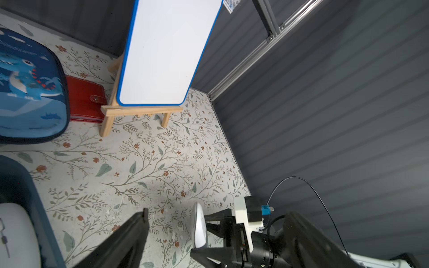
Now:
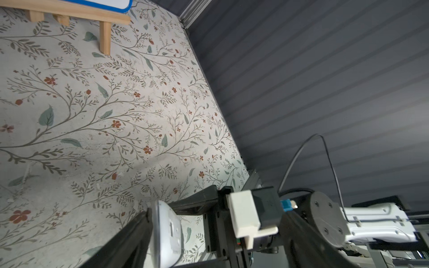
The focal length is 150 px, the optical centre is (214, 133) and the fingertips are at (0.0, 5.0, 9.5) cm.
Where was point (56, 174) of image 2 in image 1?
[133, 204]
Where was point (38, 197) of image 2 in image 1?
[124, 218]
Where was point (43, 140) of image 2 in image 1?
[130, 182]
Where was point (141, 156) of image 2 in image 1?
[179, 198]
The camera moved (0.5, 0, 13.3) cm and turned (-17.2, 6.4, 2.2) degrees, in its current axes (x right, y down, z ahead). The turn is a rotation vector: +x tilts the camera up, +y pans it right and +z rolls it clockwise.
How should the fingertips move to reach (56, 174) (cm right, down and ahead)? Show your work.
Match in image 1: (133, 204)
Lens distortion: small
With the camera's turn undone = (133, 204) rotated by (17.2, -6.4, -2.2) degrees = (121, 160)
Parallax in x = 121 - 56 = 65 px
Pixels from centre = 121 - 214 = -93 px
Depth = (focal length * move right - pixels from centre * move ahead) / parallax = (150 * 0.5 - (-93) * 13.3) / 65 = (75 - (-1236.9)) / 65 = 1311.9 / 65 = 20.2 cm
Right of the camera ~ -21.2 cm
Down from the camera ~ 5.1 cm
From the fingertips = (right, down, depth) - fingertips = (-21.2, 5.1, 20.2) - (0.0, 5.0, 9.5) = (-21.2, 0.1, 10.7) cm
Would closing now pinch that exact spot? no
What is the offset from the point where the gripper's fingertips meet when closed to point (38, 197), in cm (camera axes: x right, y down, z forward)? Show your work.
Match in image 1: (124, 218)
Lens distortion: small
With the camera's turn undone = (124, 218) rotated by (17.2, -6.4, -2.2) degrees = (115, 173)
Parallax in x = 115 - 38 = 77 px
Pixels from centre = 115 - 214 = -99 px
Depth = (focal length * move right - pixels from centre * move ahead) / parallax = (150 * 0.5 - (-99) * 13.3) / 77 = (75 - (-1316.7)) / 77 = 1391.7 / 77 = 18.1 cm
Right of the camera ~ -21.3 cm
Down from the camera ~ 7.3 cm
From the fingertips = (right, down, depth) - fingertips = (-21.3, 7.3, 18.1) - (0.0, 5.0, 9.5) = (-21.3, 2.3, 8.6) cm
Would closing now pinch that exact spot? no
